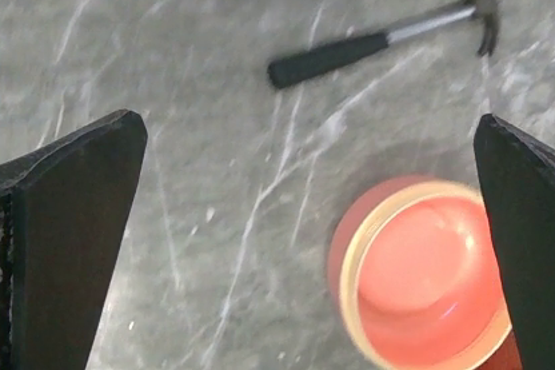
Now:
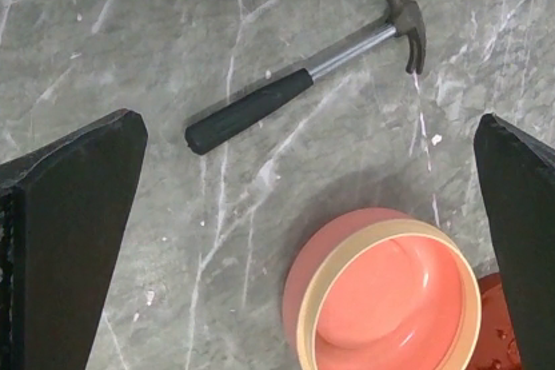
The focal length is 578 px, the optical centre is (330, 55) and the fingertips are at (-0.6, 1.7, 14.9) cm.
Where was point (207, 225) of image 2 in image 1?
[272, 159]
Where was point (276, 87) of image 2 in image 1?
[355, 44]
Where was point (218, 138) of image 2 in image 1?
[295, 78]
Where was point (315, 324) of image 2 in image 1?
[356, 281]
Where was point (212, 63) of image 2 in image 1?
[302, 10]
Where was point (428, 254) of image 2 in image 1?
[470, 229]
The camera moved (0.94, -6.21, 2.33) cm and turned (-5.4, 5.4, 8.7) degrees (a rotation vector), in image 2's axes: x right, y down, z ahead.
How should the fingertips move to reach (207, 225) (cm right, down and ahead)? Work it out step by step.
In image 1: (272, 159)
Lens distortion: small
Corrected for the turn = (272, 159) rotated by (5.4, -5.4, -8.7) degrees = (230, 116)
Shift in y = 116 - 225 = -109 px
Pixels from centre = 116 - 55 = 61 px
Depth = (focal length * move down - pixels from centre * move ahead) / shift = (578 * (-6.21) - 61 * 2.33) / (-109) = (-3589.38 - 142.13) / (-109) = -3731.51 / (-109) = 34.2 cm
Right of the camera = (x - centre x) * depth / focal length = (207 - 330) * 34.2 / 578 = -7.3 cm
Down from the camera = (y - centre y) * depth / focal length = (225 - 55) * 34.2 / 578 = 10.1 cm
Offset = (right, down, depth) - fingertips = (-7.3, 10.1, 34.2) - (-0.6, 1.7, 14.9) = (-6.7, 8.4, 19.3) cm
Between the fingers? no
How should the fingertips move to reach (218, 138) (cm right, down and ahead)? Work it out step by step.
In image 1: (295, 78)
Lens distortion: small
Corrected for the turn = (295, 78) rotated by (5.4, -5.4, -8.7) degrees = (240, 33)
Shift in y = 33 - 138 = -105 px
Pixels from centre = 33 - 55 = -22 px
Depth = (focal length * move down - pixels from centre * move ahead) / shift = (578 * (-6.21) - (-22) * 2.33) / (-105) = (-3589.38 - (-51.26)) / (-105) = -3538.12 / (-105) = 33.7 cm
Right of the camera = (x - centre x) * depth / focal length = (218 - 330) * 33.7 / 578 = -6.5 cm
Down from the camera = (y - centre y) * depth / focal length = (138 - 55) * 33.7 / 578 = 4.8 cm
Offset = (right, down, depth) - fingertips = (-6.5, 4.8, 33.7) - (-0.6, 1.7, 14.9) = (-5.9, 3.1, 18.8) cm
Between the fingers? no
